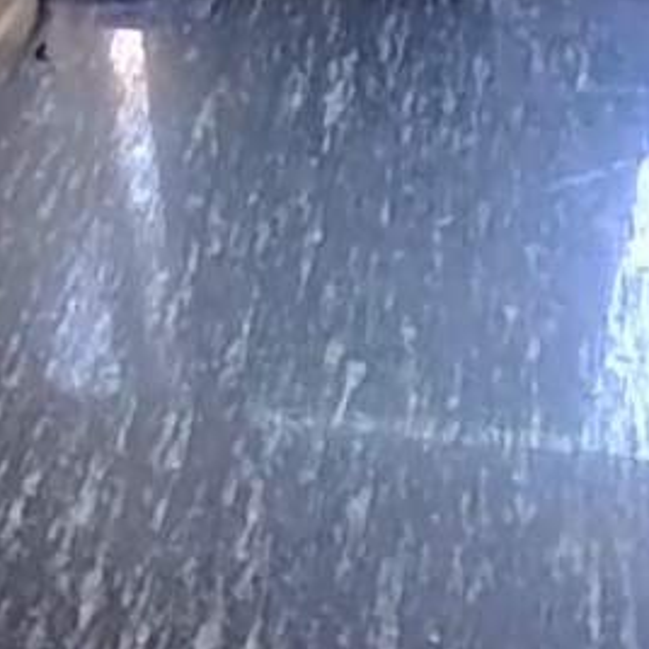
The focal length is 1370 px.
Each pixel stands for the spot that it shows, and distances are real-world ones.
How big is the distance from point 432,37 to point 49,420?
19.7cm

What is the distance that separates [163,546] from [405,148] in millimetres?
155

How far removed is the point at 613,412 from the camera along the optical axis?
1.009 ft

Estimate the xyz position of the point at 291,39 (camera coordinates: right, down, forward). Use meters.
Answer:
(-0.011, -0.093, 0.442)

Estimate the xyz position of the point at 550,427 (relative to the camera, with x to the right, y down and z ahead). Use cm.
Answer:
(5.0, 2.3, 30.5)

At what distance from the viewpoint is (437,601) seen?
27.1 cm

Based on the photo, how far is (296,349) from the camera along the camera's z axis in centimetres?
32.8

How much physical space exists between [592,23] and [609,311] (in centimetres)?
14.4

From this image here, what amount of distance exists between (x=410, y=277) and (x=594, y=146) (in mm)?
78

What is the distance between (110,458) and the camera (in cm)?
30.4

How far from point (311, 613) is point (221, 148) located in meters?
0.168

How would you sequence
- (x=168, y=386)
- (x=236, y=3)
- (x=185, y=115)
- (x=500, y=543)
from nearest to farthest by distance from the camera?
(x=500, y=543) < (x=168, y=386) < (x=185, y=115) < (x=236, y=3)

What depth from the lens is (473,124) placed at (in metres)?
0.398

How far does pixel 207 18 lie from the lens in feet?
1.511

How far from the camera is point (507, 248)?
35.6 centimetres

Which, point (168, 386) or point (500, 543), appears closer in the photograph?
point (500, 543)

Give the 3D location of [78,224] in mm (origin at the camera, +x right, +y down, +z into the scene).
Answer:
(-67, -27, 369)

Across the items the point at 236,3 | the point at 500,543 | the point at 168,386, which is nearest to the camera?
the point at 500,543

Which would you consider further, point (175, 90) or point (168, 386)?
point (175, 90)

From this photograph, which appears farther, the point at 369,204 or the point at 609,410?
the point at 369,204

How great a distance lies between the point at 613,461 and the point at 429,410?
0.042 m

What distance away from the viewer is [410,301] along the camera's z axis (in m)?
0.339

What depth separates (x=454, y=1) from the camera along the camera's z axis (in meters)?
0.459
